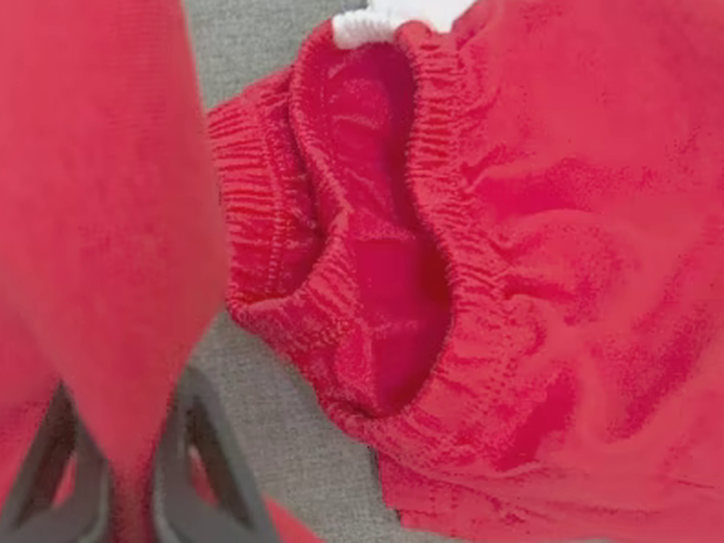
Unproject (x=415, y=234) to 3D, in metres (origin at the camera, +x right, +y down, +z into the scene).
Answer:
(0.012, -0.009, 0.229)

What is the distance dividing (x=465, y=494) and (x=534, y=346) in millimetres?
44

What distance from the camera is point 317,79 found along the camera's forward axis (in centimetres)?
23.5

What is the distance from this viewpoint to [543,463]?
0.209 meters

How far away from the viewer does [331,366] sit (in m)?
0.209

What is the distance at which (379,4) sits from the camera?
0.235 metres

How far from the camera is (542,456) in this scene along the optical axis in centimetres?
20.9

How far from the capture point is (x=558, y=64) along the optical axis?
0.822ft

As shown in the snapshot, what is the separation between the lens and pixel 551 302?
0.226 metres

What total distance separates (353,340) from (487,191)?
5.5 cm

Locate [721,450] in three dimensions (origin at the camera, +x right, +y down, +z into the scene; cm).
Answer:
(7.9, 4.1, 22.3)

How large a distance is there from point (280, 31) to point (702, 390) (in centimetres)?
14.7

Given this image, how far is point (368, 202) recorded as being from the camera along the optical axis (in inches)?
9.00

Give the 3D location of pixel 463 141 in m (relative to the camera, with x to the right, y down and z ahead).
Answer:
(0.024, -0.032, 0.237)

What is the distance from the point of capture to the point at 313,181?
22.2 centimetres
